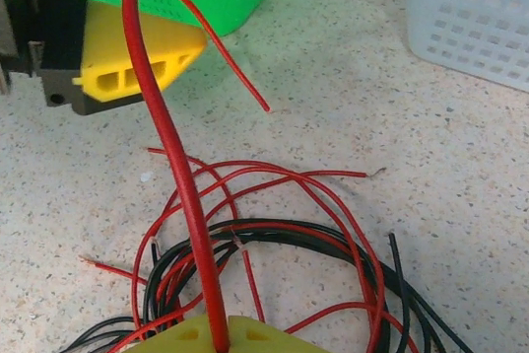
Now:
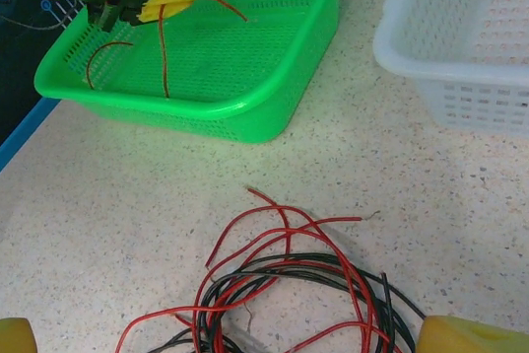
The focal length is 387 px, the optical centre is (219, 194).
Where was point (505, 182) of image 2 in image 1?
[470, 127]
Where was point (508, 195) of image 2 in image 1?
[470, 141]
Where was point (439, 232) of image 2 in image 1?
[392, 168]
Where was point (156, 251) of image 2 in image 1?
[55, 143]
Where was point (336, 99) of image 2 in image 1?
[305, 6]
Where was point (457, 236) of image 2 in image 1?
[410, 175]
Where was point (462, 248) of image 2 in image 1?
[413, 189]
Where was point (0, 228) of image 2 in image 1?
out of view
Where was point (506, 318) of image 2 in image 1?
[445, 268]
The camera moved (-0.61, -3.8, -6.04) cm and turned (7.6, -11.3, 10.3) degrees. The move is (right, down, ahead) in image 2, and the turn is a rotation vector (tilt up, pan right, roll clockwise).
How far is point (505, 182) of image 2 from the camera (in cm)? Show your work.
Match in image 1: (470, 127)
Lens distortion: small
With the camera's turn undone = (470, 127) rotated by (-7.6, 11.3, -10.3) degrees = (573, 115)
Shift in x = 573 - 505 = 68 px
Pixels from centre = 573 - 219 = 354 px
Depth = (focal length × move right - pixels from centre × move ahead) / shift = (387 × (-0.61) - 354 × (-6.04)) / 68 = (-236.07 - (-2138.16)) / 68 = 1902.09 / 68 = 28.0 cm
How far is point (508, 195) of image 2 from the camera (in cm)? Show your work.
Match in image 1: (470, 141)
Lens distortion: small
With the camera's turn undone = (470, 141) rotated by (-7.6, 11.3, -10.3) degrees = (577, 130)
Shift in x = 577 - 508 = 69 px
Pixels from centre = 577 - 219 = 358 px
Depth = (focal length × move right - pixels from centre × move ahead) / shift = (387 × (-0.61) - 358 × (-6.04)) / 69 = (-236.07 - (-2162.32)) / 69 = 1926.25 / 69 = 27.9 cm
